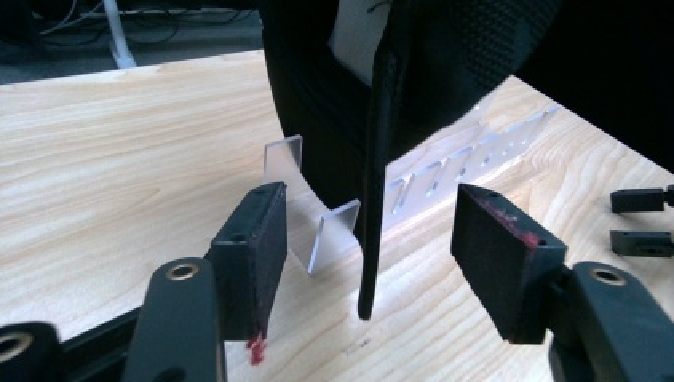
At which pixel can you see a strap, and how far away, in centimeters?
(371, 197), 11.7 centimeters

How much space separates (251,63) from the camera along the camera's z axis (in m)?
0.416

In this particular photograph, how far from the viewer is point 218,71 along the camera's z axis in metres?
0.390

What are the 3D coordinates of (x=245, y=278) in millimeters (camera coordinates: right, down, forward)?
(-19, 18, 72)

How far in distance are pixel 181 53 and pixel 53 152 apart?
4.991 feet

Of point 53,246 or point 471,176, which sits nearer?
point 53,246

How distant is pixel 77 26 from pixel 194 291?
2.029 m

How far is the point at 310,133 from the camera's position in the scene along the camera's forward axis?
21.8 cm

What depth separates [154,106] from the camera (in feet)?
1.082

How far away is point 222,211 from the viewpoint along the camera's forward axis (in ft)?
0.867

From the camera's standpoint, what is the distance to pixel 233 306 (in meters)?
0.074

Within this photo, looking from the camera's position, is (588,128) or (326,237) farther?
(588,128)

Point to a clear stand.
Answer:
(318, 214)

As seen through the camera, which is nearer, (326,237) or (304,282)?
(326,237)

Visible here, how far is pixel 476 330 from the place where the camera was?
0.239 metres

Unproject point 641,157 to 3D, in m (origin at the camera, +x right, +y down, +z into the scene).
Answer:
(0.392, -0.043, 0.443)

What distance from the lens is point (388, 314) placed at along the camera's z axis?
23.5 centimetres

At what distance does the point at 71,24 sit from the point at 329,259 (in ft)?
6.259

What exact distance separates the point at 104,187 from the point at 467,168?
289 mm
